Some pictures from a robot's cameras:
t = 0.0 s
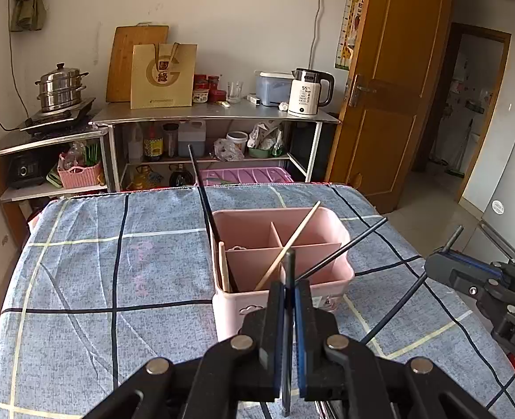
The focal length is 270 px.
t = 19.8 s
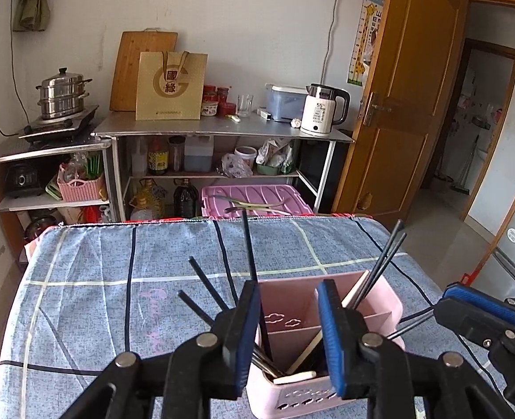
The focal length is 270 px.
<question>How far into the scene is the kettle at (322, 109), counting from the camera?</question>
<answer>1.14m</answer>
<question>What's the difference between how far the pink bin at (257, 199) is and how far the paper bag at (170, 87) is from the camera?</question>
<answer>0.32m</answer>
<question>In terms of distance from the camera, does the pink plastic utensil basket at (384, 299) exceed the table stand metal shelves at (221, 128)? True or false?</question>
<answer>False</answer>
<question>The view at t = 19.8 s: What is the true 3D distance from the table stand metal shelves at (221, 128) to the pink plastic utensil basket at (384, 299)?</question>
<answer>1.02m</answer>
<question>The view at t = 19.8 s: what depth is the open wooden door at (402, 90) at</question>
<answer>1.22m</answer>
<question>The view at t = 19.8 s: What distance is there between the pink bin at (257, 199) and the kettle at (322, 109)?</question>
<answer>0.57m</answer>
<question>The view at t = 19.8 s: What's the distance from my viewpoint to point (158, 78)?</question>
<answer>1.04m</answer>
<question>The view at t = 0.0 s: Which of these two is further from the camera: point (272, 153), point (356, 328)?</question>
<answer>Point (272, 153)</answer>
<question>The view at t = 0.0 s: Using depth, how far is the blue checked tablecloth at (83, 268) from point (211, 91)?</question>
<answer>1.26m</answer>
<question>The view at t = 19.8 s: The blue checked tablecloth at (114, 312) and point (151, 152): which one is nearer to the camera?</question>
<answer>The blue checked tablecloth at (114, 312)</answer>
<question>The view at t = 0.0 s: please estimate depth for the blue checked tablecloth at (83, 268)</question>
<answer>0.37m</answer>
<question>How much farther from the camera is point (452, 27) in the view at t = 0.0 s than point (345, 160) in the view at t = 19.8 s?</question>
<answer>0.60m</answer>
